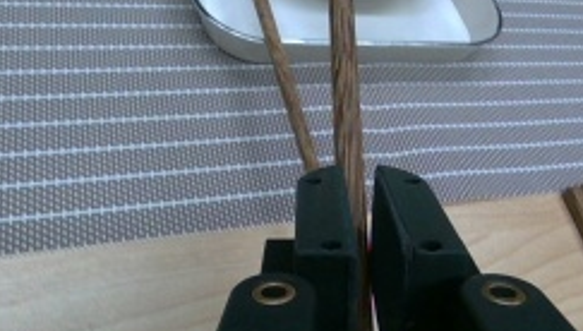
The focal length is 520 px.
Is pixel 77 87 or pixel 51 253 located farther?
pixel 77 87

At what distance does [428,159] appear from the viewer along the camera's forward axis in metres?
0.22

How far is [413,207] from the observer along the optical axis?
0.09 m

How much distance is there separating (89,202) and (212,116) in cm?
5.8

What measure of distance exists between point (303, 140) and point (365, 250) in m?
0.11

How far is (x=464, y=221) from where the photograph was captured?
204mm

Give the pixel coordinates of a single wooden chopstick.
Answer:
[346, 101]

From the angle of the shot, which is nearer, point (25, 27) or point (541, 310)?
point (541, 310)

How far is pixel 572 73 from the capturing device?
27.5cm

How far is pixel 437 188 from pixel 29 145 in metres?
0.15

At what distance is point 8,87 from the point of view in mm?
195

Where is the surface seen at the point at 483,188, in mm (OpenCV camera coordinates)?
(81, 10, 215)

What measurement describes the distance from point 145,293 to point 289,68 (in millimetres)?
105

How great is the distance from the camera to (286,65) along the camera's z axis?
211mm

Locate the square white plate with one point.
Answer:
[221, 20]

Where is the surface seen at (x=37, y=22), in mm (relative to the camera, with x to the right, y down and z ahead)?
(-102, -57, 215)

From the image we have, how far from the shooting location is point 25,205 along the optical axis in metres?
0.17

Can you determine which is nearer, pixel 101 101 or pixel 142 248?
pixel 142 248

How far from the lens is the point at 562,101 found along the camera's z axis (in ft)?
0.85
